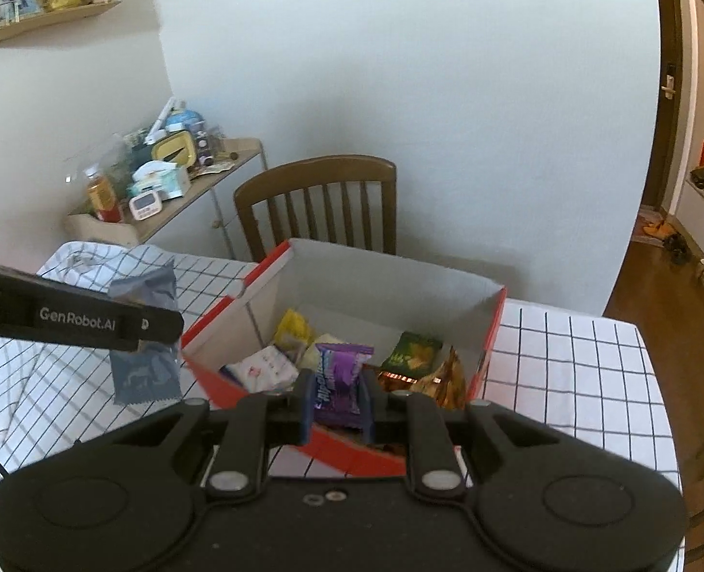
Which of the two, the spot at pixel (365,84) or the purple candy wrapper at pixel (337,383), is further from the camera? The spot at pixel (365,84)
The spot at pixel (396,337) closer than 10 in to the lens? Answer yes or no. No
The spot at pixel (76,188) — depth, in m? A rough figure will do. About 0.77 m
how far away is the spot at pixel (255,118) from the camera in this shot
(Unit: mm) About 1092 mm
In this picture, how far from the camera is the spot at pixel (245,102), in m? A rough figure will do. About 1.06 m
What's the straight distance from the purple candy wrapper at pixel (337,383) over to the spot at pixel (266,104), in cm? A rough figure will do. About 114 cm
